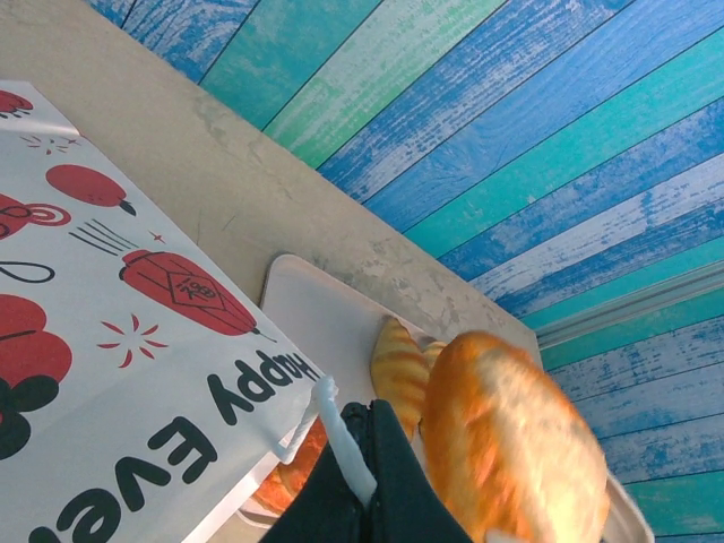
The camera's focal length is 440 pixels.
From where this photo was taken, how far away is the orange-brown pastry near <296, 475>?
About 34.8 centimetres.

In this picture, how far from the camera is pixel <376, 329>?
About 56.1 centimetres.

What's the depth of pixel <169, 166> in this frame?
About 43.9 centimetres.

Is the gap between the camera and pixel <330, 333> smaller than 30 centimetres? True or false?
False.

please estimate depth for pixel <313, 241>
About 55.2 centimetres.

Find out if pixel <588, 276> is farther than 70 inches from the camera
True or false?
False.

